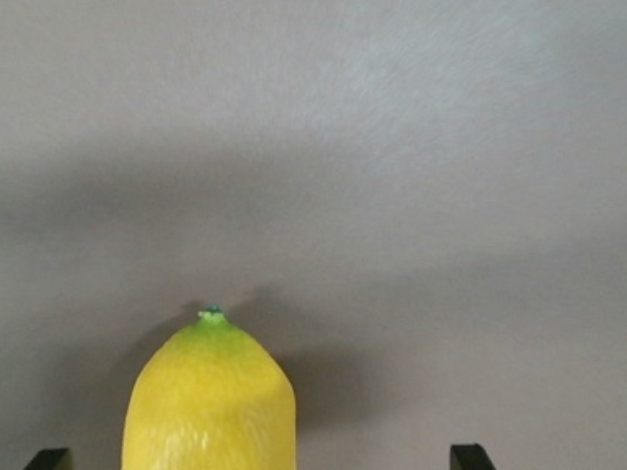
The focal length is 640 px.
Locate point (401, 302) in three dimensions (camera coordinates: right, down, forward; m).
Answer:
(0.035, 0.027, 0.255)

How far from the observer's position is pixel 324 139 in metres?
0.243

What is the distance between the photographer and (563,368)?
0.264 meters

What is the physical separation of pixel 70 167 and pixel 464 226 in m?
0.153

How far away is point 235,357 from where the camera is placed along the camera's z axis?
0.216 metres

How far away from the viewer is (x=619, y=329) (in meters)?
0.263

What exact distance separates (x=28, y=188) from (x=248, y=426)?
0.122 m

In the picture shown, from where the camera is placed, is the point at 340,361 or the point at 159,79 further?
the point at 340,361

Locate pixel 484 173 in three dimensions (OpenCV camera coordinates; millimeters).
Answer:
(66, -24, 249)

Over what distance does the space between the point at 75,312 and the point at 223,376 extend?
0.077m

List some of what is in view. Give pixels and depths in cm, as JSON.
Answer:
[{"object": "lemon", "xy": [210, 449], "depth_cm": 19.7}]

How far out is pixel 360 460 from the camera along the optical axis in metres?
0.265

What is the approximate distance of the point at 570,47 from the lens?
243 mm

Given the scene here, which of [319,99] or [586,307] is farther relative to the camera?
[586,307]

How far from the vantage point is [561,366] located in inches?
10.40

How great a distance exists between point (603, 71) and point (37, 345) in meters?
0.245

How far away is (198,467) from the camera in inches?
7.75

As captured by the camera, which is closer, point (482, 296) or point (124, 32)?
point (124, 32)
